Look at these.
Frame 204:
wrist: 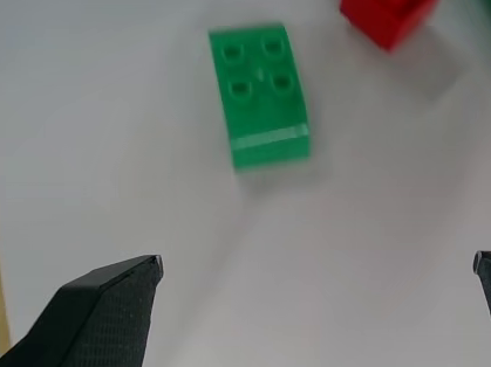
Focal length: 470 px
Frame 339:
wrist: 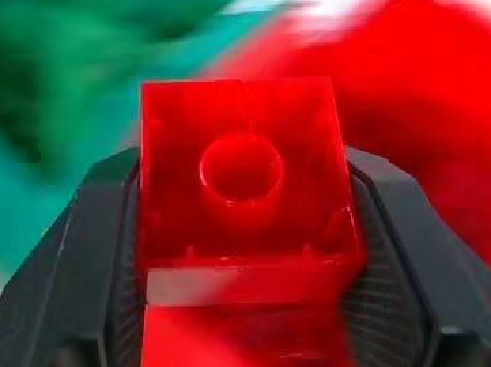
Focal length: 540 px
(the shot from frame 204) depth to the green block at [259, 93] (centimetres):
17.8
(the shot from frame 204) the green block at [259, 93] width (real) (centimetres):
3.1
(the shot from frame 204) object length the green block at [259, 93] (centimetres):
5.5
